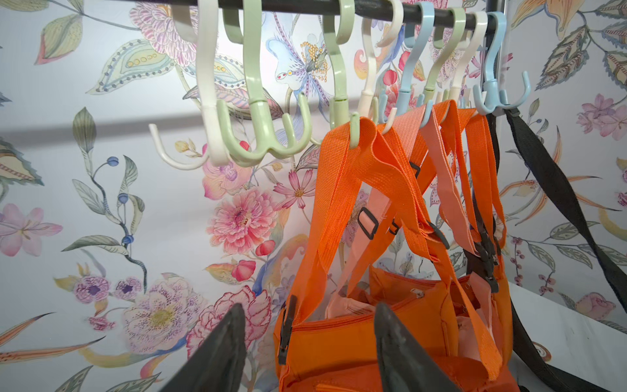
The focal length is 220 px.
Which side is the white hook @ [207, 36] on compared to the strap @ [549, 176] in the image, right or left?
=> left
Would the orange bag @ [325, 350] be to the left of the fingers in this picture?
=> no
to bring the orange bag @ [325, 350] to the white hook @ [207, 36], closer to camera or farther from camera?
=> closer
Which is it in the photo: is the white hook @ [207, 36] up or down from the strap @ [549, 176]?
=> up
